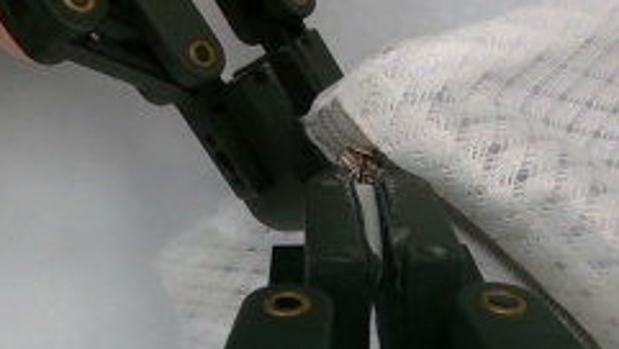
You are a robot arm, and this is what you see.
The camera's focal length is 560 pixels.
Operator: Measure the spot at pixel <26, 170> to the spot at pixel <273, 173>, straight line. In centimetres, please.
Robot: 12.5 cm
Operator: Work out how far the spot at pixel <358, 209> is from the camera's viewpoint. In centimetres, please.
Robot: 9.1 cm
Operator: Depth reading at the spot at pixel <391, 242>, in centimetres?
Robot: 8.3 cm
Operator: Estimate how far from the lens the spot at pixel <26, 170> is. In centimetres, please.
Robot: 20.0 cm
Operator: What is the depth value of the spot at pixel <65, 198>, in centimetres?
Robot: 18.9 cm
